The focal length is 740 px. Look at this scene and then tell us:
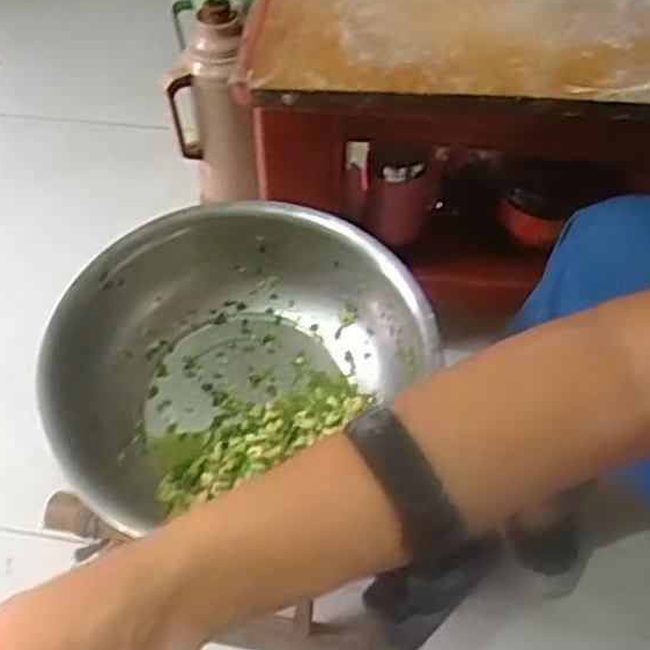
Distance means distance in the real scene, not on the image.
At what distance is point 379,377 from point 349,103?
10.18 inches

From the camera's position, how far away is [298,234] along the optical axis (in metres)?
0.725

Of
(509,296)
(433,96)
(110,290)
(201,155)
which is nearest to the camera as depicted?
(433,96)

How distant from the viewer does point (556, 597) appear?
34.89 inches

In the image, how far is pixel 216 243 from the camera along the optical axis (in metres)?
0.737

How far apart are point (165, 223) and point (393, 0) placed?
32.2cm

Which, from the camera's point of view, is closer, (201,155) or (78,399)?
(78,399)

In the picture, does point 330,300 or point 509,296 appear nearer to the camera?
point 330,300

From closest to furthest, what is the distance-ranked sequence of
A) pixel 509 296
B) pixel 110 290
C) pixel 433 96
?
pixel 433 96 → pixel 110 290 → pixel 509 296

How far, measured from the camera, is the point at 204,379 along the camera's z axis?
0.725 meters

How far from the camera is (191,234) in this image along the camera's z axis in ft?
2.365

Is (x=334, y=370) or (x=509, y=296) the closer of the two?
(x=334, y=370)

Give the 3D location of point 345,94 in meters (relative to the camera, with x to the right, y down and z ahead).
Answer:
(0.018, -0.206, 0.648)

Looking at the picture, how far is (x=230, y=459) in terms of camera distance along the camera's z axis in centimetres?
64.9

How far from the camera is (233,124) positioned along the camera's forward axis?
42.36 inches

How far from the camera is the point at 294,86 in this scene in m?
0.638

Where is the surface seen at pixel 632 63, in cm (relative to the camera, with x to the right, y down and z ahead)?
(26.9, -23.0, 64.7)

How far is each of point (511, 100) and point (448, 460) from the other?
39.7 cm

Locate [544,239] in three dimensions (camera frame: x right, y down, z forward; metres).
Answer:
(0.268, -0.105, 0.918)

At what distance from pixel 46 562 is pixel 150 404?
0.336 m

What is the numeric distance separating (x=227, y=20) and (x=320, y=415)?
587mm

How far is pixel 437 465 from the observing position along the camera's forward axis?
1.121 feet

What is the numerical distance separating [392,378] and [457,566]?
353mm
